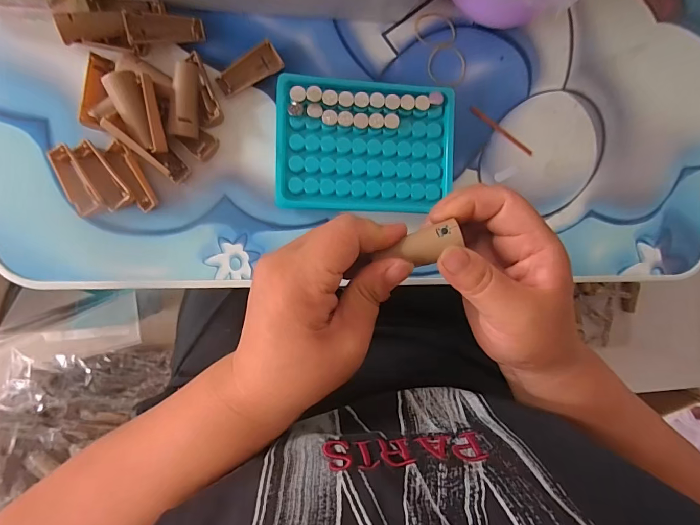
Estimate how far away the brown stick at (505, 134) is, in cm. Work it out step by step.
Endpoints: (470, 107), (531, 156)
Physical size: about 6.5 cm
Apparent size = sqrt((531 - 470)^2 + (156 - 107)^2) = 78 px
Focal length: about 380 px
Distance from the camera = focal length * physical size / apparent size = 380 * 6.5 / 78 = 31.7 cm
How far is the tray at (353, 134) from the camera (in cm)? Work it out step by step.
Endpoints: (276, 142), (453, 142)
Physical size: about 13.4 cm
Apparent size = 453 - 276 = 177 px
Distance from the camera = focal length * physical size / apparent size = 380 * 13.4 / 177 = 28.8 cm
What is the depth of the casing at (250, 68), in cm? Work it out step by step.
Endpoints: (221, 89), (277, 52)
Physical size: about 5.0 cm
Apparent size = sqrt((277 - 221)^2 + (89 - 52)^2) = 67 px
Distance from the camera = focal length * physical size / apparent size = 380 * 5.0 / 67 = 28.4 cm
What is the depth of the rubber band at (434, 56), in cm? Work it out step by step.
Endpoints: (452, 41), (452, 87)
Physical size: about 3.7 cm
Apparent size = 87 - 41 = 46 px
Distance from the camera = focal length * physical size / apparent size = 380 * 3.7 / 46 = 30.6 cm
